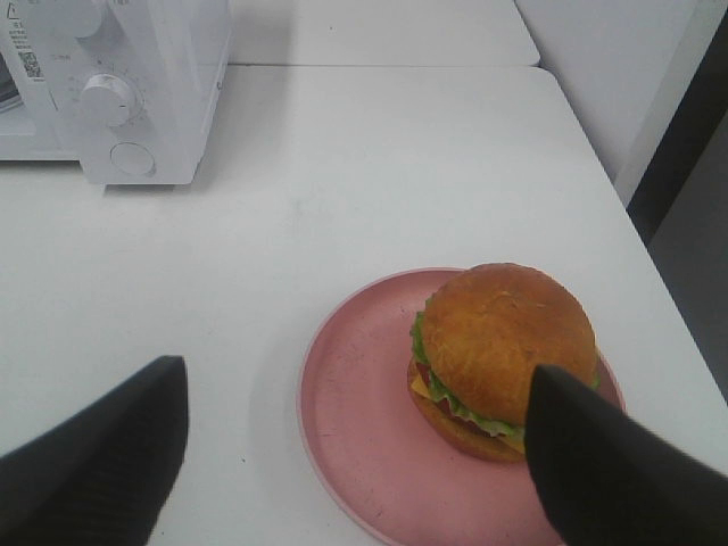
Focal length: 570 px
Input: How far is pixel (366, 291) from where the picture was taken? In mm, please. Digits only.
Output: 417
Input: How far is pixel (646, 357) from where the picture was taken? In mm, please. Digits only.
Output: 421
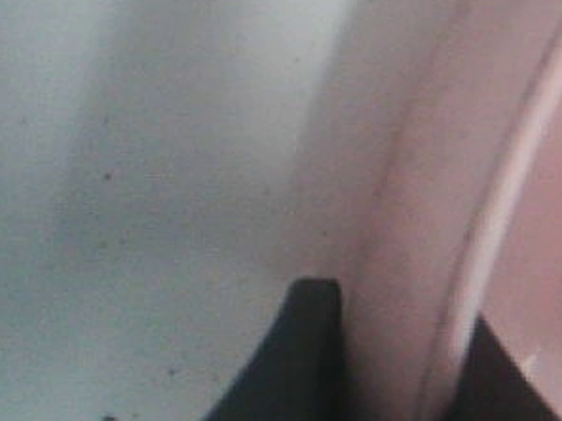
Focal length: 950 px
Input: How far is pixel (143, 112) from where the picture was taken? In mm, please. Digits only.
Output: 120
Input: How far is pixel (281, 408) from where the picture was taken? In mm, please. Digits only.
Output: 87
